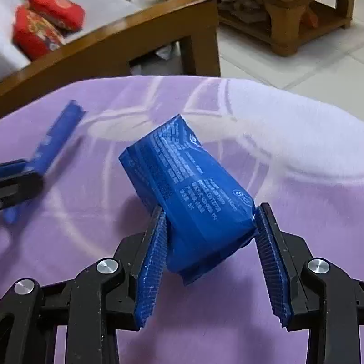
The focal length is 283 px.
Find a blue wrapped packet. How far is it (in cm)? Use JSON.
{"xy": [188, 189], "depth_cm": 11.1}
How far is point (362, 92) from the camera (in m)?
1.30
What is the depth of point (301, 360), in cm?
9.5
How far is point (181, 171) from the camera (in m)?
0.12
